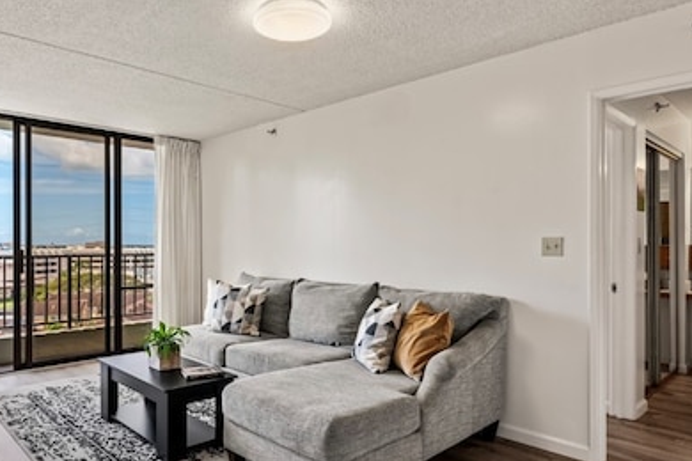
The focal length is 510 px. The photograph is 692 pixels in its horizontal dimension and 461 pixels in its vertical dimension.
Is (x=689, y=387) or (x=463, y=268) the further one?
(x=689, y=387)

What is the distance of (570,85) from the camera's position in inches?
125

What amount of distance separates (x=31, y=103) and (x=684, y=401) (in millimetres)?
5615

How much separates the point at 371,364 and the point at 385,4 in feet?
6.28

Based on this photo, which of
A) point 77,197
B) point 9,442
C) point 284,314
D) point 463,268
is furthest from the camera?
point 77,197

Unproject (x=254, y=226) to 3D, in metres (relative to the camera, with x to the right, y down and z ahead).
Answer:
(-0.94, -0.04, 5.09)

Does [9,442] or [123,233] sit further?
[123,233]

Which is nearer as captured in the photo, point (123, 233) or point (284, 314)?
point (284, 314)

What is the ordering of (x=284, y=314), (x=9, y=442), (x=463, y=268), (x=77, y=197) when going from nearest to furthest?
(x=9, y=442), (x=463, y=268), (x=284, y=314), (x=77, y=197)

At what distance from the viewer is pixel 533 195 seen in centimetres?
330

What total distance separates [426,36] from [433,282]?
1.60 m

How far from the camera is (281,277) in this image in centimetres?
480

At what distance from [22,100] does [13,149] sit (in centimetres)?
70

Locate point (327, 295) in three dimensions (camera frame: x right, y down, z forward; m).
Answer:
(-0.16, 0.50, 3.93)

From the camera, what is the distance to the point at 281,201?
4.83 metres

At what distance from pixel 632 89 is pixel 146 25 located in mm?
2584

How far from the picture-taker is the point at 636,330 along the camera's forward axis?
4.00m

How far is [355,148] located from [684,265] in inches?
124

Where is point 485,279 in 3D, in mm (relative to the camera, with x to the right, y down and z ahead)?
(856, 318, 3466)

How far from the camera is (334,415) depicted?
83.4 inches

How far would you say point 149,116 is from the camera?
14.8 ft

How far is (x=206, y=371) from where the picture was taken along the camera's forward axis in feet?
9.72

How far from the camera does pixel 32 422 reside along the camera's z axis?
301cm
